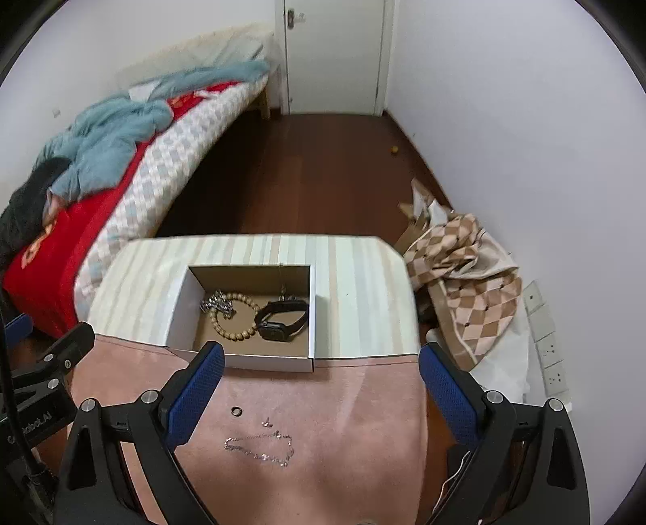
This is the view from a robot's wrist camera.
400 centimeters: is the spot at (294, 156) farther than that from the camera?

nope

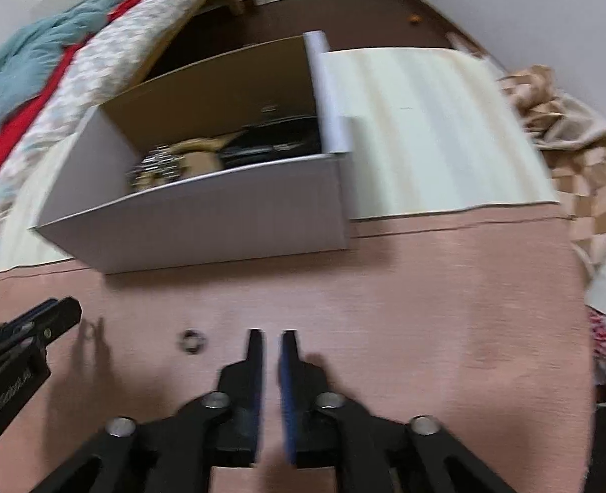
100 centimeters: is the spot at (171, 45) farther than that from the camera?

yep

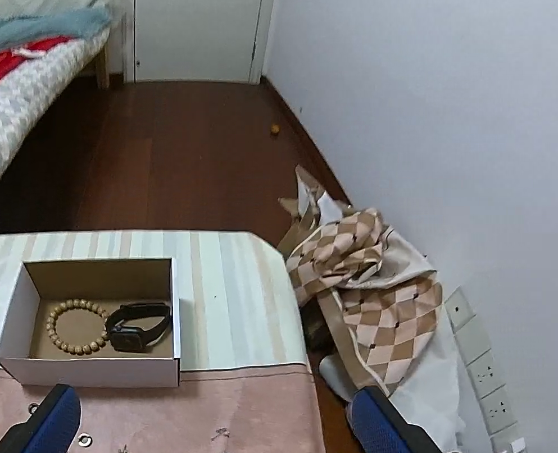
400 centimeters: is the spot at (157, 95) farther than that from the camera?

nope

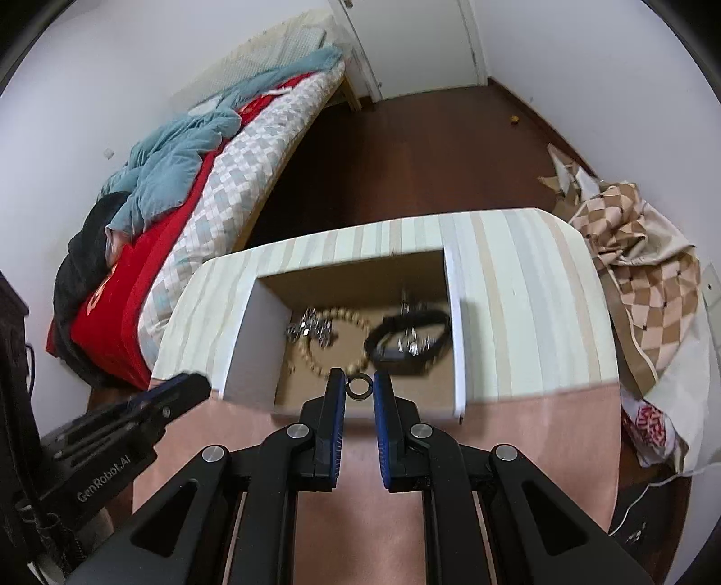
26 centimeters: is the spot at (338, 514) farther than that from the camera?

nope

